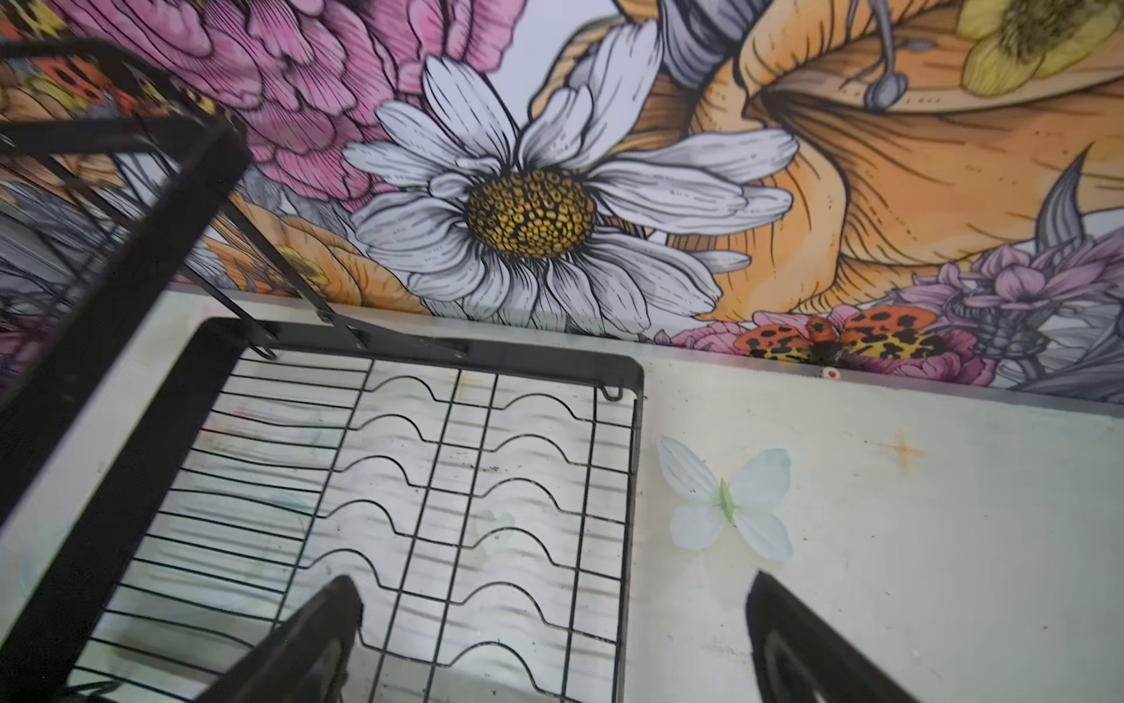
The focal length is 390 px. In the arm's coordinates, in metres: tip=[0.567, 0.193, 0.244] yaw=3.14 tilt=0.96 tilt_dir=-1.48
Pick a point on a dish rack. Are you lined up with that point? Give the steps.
Dish rack: pixel (423, 467)
Where the gripper would land if lowered straight down: (584, 595)
Offset right in the image: about -0.130 m
Offset up in the image: about 0.090 m
Image right, in the arm's axes = (cos(yaw), sin(yaw)) = (cos(3.14), sin(3.14)) = (-1.000, 0.002)
Image up, in the arm's axes = (-sin(yaw), cos(yaw)) = (-0.002, -1.000)
Move = offset right * image right + offset up * image up = -0.130 * (-1.000, 0.002) + 0.090 * (-0.002, -1.000) = (0.130, -0.090) m
New position = tip + move = (0.567, 0.193) + (0.130, -0.090) = (0.697, 0.103) m
Length of the move = sqrt(0.130^2 + (-0.090)^2) = 0.158 m
Lined up (within 0.02 m)? 0.158 >= 0.02, so no
